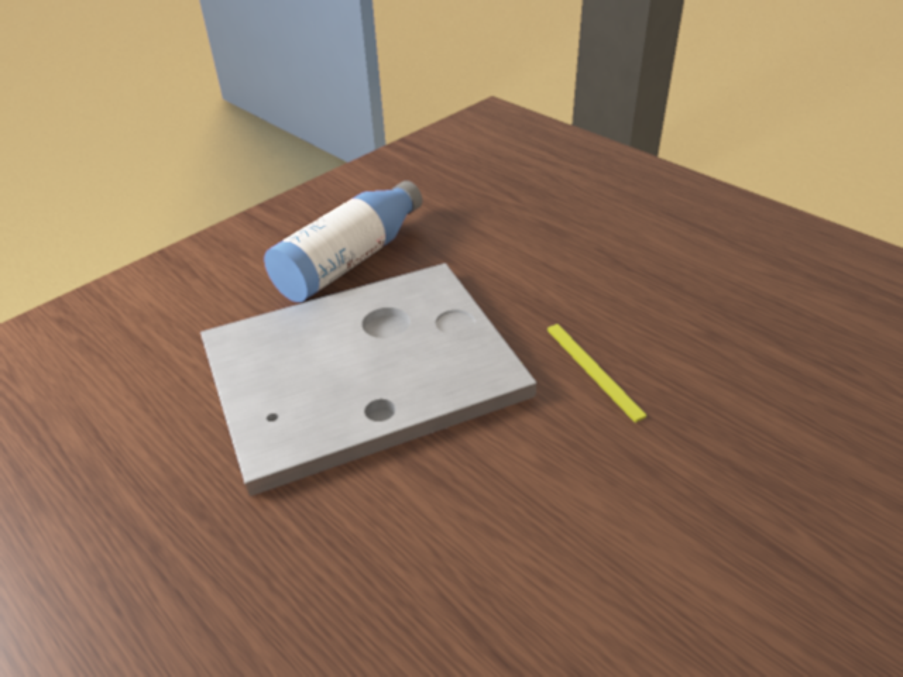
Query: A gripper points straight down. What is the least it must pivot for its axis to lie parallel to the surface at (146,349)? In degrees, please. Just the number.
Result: 90
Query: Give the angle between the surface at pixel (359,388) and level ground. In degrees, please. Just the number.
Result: 0
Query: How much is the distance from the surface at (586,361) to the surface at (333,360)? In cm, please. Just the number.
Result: 19.6
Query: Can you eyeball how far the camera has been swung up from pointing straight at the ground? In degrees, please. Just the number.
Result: 49
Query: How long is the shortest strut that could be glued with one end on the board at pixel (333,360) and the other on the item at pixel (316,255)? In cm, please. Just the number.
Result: 0.8
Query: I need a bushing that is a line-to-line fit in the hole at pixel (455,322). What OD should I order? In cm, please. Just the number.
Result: 3.2
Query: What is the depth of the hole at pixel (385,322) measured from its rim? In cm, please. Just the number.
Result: 0.9
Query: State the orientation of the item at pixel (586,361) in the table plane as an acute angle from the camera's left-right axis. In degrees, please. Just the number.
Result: 63
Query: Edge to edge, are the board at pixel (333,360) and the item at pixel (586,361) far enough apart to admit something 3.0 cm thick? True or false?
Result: True.
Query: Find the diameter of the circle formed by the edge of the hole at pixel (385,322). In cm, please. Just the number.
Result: 3.9
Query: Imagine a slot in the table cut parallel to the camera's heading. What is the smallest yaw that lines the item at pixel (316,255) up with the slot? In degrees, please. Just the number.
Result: 40
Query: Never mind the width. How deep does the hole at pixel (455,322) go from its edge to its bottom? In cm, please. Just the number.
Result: 0.3
